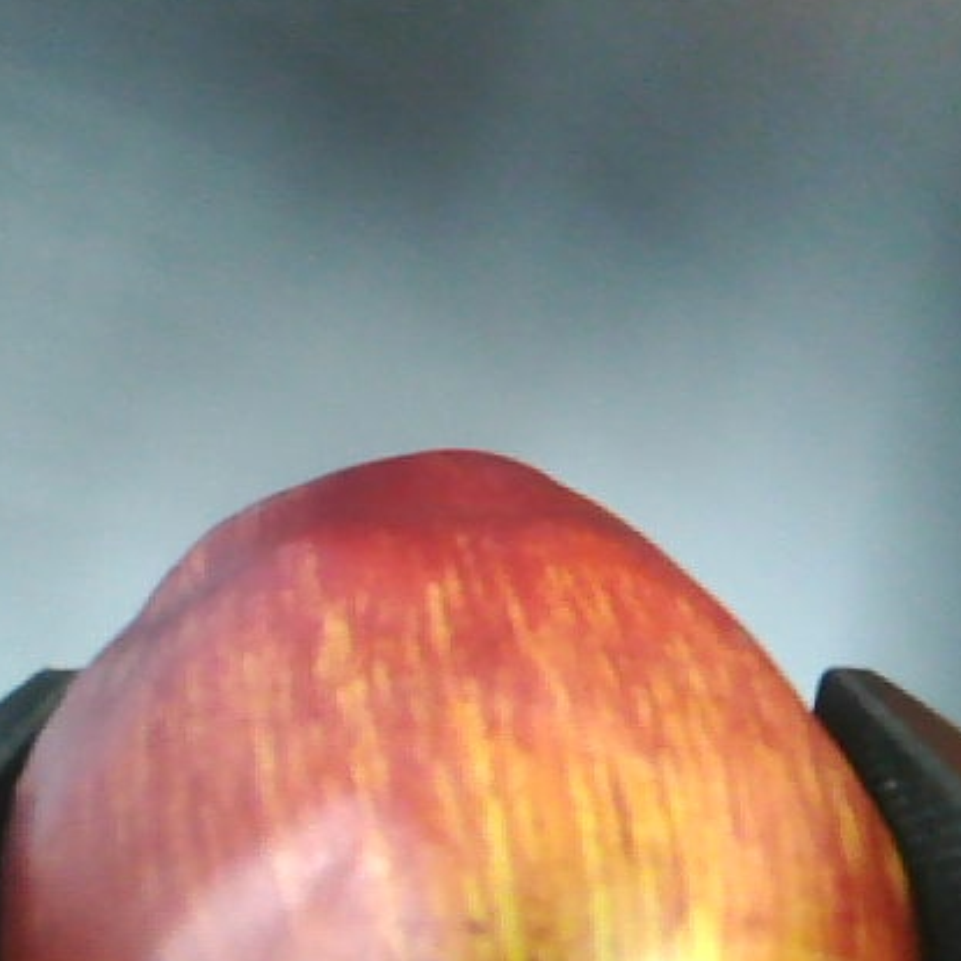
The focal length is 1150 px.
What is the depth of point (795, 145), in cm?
33.3
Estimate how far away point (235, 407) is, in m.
0.322
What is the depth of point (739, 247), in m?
0.331
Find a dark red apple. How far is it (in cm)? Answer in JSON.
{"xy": [428, 776], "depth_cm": 7.5}
